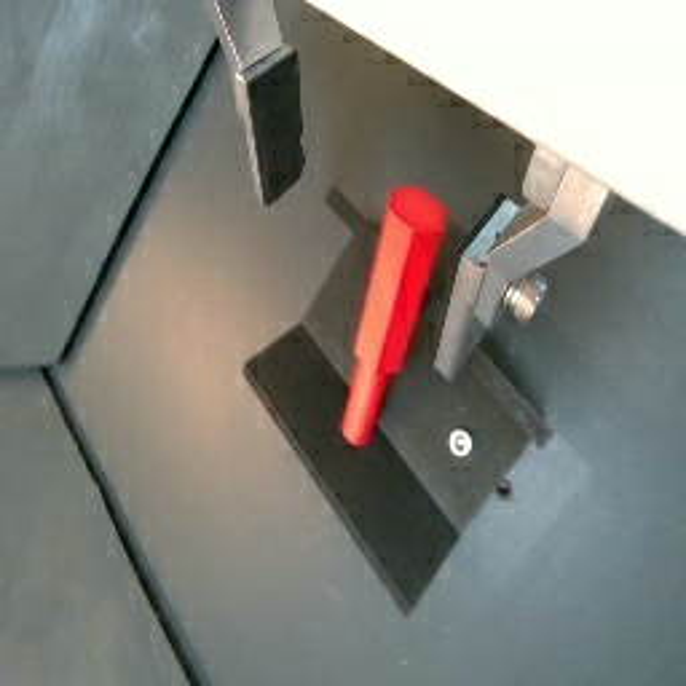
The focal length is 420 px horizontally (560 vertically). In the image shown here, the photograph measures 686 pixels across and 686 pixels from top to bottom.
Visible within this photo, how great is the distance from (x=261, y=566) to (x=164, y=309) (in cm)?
14.6

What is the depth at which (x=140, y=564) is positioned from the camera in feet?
0.953

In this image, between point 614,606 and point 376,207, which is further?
point 376,207

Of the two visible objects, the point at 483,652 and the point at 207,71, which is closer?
the point at 483,652

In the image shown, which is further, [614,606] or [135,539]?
[135,539]

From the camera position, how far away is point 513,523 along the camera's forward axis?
0.199 meters

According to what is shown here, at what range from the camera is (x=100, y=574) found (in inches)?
10.92

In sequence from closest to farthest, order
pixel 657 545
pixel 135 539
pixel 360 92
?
1. pixel 657 545
2. pixel 360 92
3. pixel 135 539

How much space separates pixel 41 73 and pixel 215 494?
0.230 m

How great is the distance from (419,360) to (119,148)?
0.757 feet

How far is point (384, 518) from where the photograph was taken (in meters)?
0.196

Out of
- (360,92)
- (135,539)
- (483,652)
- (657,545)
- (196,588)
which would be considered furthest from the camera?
(135,539)

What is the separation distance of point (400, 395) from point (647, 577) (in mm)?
121

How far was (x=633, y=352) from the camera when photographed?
0.183 metres

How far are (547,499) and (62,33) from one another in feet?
1.125

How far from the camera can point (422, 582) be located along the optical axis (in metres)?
0.186

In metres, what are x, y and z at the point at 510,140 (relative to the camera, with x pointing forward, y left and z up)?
(0.208, -0.088, 0.076)

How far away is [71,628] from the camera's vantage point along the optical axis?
261 mm

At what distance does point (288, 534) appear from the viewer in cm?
24.6

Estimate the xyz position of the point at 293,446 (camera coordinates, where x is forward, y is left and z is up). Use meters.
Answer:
(0.206, 0.021, -0.038)

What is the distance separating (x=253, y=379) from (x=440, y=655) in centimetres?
14.2

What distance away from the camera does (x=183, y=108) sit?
0.962ft

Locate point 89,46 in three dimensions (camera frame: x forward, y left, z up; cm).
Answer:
(26.4, 15.7, 14.2)
